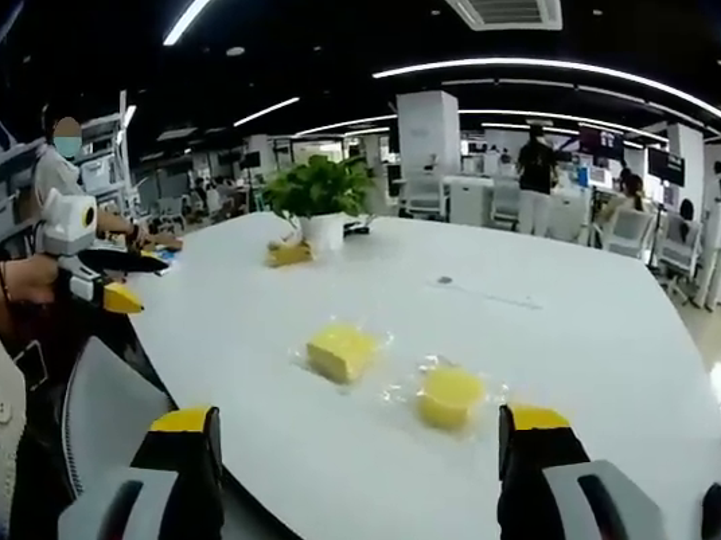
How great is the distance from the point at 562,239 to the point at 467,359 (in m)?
3.02

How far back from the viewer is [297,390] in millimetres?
377

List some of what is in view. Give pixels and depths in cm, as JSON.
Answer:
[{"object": "round block", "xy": [449, 395], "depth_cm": 29.8}, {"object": "square block", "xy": [343, 351], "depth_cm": 39.2}]

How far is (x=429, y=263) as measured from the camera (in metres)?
0.79

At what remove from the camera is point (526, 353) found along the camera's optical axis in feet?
1.29

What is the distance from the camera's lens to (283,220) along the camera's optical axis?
1.56 m

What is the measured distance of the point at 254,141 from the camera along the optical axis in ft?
18.12

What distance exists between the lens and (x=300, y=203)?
2.867ft

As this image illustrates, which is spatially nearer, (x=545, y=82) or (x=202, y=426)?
(x=202, y=426)

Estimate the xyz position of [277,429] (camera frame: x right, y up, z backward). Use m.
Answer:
(-0.105, -0.201, -0.309)

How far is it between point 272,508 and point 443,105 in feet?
19.46

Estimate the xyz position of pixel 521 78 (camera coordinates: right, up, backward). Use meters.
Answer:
(2.962, 3.613, -3.742)

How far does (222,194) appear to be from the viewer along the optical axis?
5639mm

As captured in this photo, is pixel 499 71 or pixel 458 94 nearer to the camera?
pixel 499 71

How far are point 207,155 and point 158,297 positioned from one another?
6.05 m

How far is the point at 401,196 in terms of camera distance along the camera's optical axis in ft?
12.40

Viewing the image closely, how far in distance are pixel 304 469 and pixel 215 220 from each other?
6.23 meters
